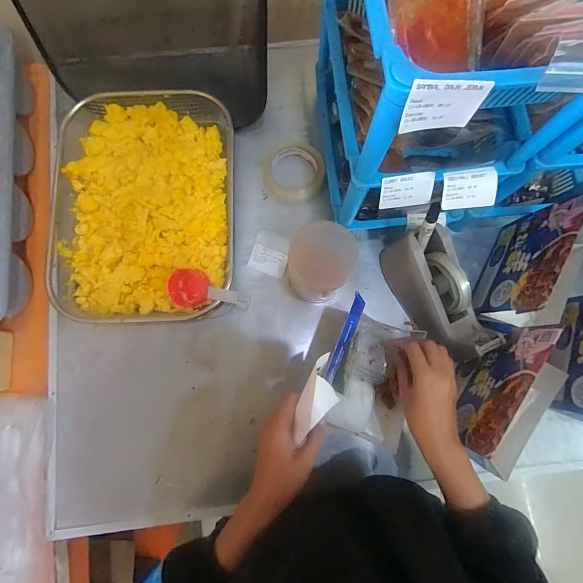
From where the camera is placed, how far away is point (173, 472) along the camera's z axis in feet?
1.616

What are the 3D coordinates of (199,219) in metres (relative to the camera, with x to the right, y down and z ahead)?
(-0.141, -0.110, 0.502)

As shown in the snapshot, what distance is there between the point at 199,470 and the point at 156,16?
2.712ft

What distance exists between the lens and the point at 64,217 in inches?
20.45

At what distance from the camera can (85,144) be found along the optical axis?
529 millimetres

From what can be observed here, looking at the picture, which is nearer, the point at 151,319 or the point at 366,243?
the point at 151,319

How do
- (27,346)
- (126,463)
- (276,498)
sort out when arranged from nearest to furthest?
(276,498) → (126,463) → (27,346)

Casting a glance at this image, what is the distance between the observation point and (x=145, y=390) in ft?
1.697

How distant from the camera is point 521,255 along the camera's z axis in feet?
1.525

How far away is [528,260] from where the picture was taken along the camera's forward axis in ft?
1.461

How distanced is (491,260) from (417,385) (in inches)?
11.28

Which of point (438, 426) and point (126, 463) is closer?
point (438, 426)

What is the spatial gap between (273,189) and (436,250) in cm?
27.8

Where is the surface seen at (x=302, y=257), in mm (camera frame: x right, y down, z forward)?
(14, -43, 421)

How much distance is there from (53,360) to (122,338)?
0.360 ft

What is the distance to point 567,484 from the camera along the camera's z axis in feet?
4.939

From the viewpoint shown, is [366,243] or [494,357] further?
[366,243]

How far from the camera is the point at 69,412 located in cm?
50.6

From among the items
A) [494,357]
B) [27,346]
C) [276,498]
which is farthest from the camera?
[27,346]

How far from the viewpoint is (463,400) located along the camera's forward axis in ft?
1.478

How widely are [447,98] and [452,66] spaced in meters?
0.080

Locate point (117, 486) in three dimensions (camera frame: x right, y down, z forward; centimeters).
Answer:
(-26.0, 29.2, 48.9)

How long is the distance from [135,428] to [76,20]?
68.3 cm
